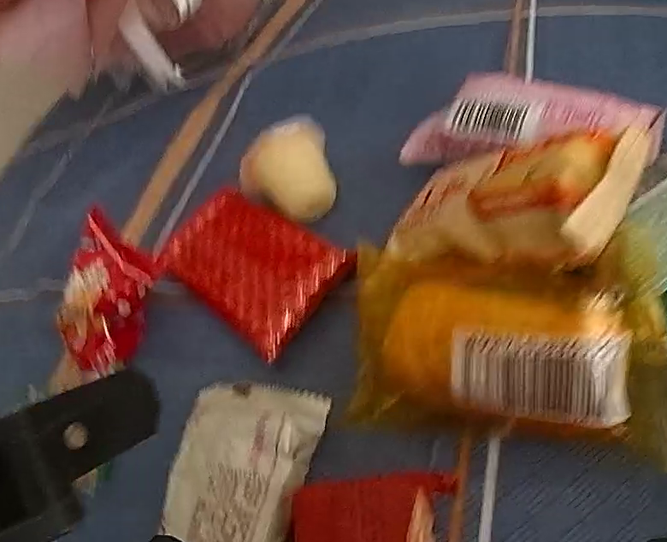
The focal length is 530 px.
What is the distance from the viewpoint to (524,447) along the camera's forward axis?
0.152 meters

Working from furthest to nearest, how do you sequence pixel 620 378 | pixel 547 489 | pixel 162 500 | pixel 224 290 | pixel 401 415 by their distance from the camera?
pixel 224 290 → pixel 162 500 → pixel 401 415 → pixel 547 489 → pixel 620 378

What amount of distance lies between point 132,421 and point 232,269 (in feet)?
0.430

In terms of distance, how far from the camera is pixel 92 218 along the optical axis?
0.258 meters

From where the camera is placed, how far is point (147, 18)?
348 millimetres

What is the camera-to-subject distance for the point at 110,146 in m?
0.438

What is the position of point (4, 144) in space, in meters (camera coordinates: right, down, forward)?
(-0.572, -0.249, 0.774)

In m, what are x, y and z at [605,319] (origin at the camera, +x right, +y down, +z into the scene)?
(0.070, 0.010, 0.123)

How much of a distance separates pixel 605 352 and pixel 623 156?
6.3 centimetres

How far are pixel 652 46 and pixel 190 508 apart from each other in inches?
13.16

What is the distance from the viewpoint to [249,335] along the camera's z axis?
0.218m

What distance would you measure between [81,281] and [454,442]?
18.7cm

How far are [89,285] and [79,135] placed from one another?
34.9 cm

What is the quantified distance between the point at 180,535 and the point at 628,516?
149 millimetres

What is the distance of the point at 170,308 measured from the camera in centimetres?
26.2

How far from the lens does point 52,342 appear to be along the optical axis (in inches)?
11.54

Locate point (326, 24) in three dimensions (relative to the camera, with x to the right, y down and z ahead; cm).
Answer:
(-1.2, -21.0, 41.2)

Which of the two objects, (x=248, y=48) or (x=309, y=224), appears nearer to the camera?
(x=309, y=224)

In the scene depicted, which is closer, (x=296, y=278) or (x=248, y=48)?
(x=296, y=278)

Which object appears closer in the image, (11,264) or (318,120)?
(318,120)

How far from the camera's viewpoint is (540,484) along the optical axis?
0.468 ft

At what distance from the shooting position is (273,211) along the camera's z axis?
0.264 m

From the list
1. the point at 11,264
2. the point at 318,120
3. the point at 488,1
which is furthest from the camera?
the point at 11,264
